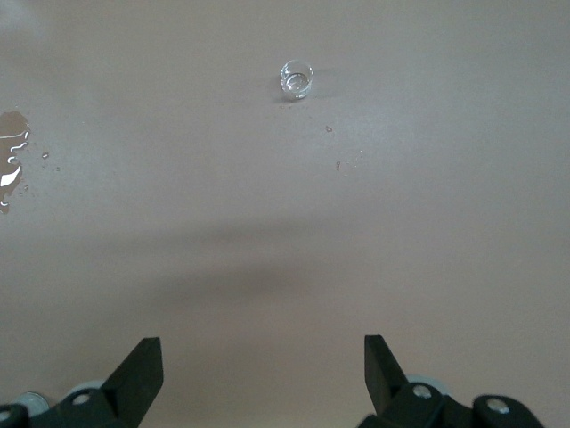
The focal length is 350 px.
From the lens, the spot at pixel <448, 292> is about 58.8 cm away.
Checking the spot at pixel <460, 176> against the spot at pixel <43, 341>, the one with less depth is the spot at pixel <460, 176>.
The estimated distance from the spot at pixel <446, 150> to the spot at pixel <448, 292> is 24.0 cm.
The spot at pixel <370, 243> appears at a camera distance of 58.6 cm.
